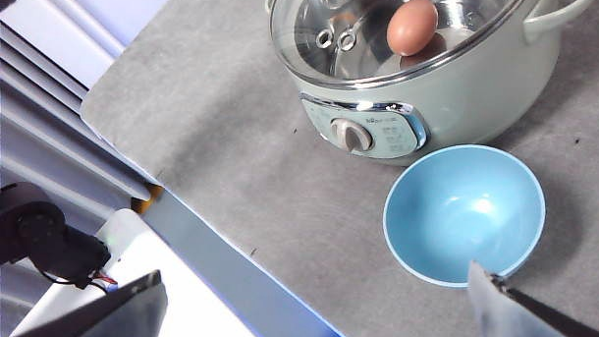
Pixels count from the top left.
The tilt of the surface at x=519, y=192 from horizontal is 64 degrees.
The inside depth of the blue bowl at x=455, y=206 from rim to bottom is 1.8 in.
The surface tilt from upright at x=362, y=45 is 26 degrees.
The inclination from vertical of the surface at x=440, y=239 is 74 degrees.
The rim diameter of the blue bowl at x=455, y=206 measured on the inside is 4.4 in.
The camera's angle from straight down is 43 degrees.
